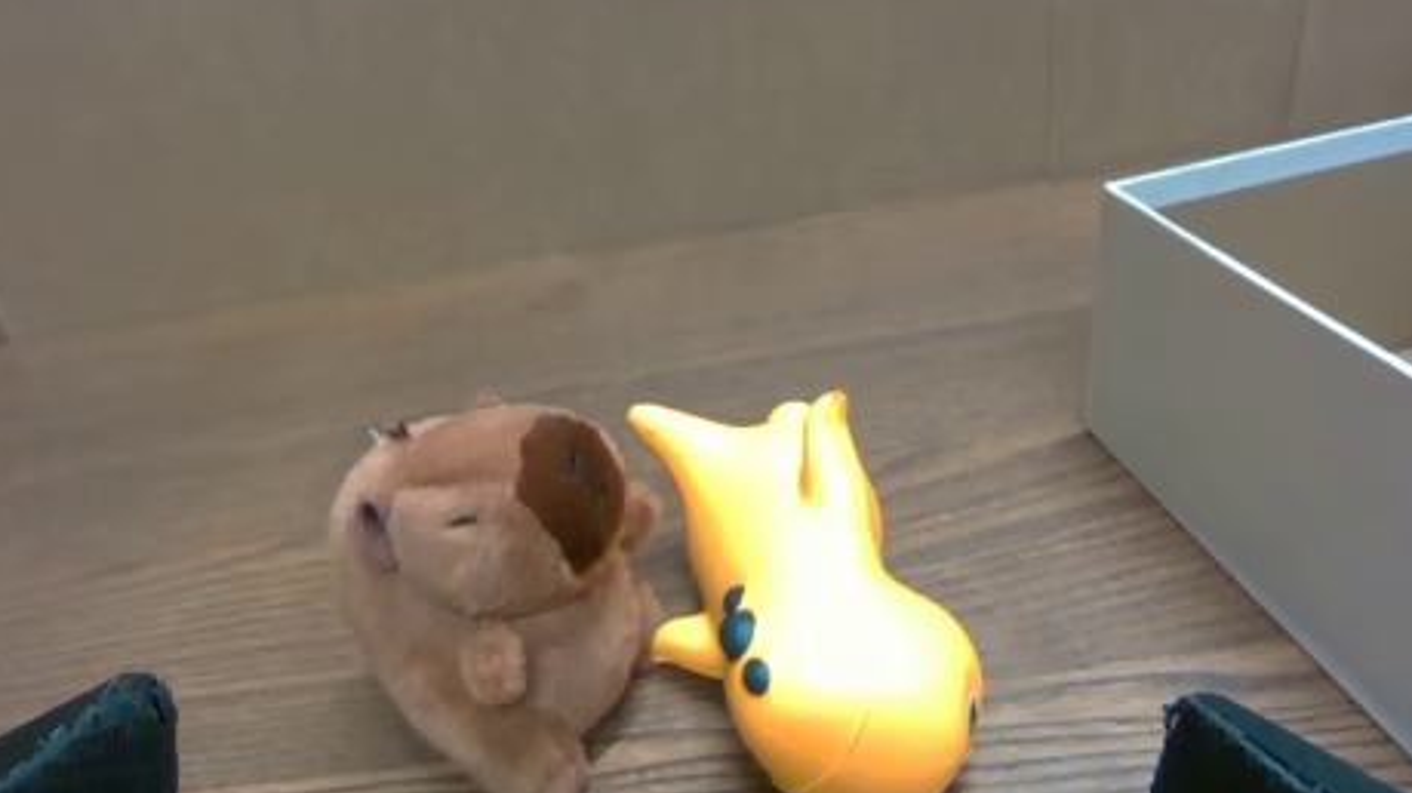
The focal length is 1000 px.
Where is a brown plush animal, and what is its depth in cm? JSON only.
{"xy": [493, 520], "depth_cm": 24.5}
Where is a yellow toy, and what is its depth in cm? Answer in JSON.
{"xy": [841, 653], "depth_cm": 23.7}
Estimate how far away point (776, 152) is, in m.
0.588
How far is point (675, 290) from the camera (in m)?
0.549
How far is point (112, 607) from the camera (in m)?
0.388
